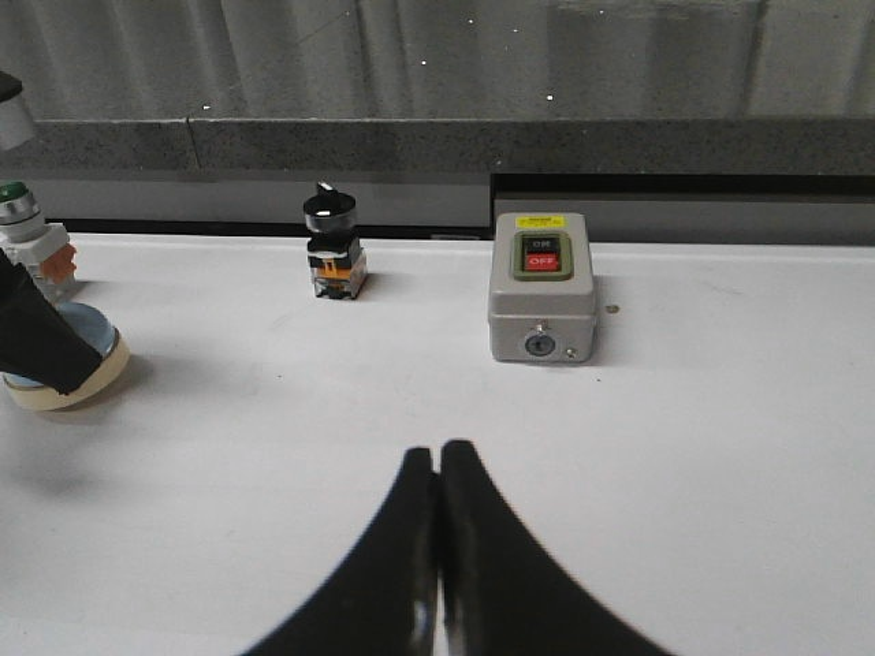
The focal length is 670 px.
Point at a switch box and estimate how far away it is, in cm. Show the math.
Position in the image: (542, 286)
Endpoints: (490, 287), (594, 287)
Apparent size = 594 - 490 = 104 px
Real size ≈ 5.6 cm
Depth = focal length · real size / apparent size = 670 · 5.6 / 104 = 36.1 cm
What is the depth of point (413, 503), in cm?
9.0
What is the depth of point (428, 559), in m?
0.079
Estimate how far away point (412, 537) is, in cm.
8.2
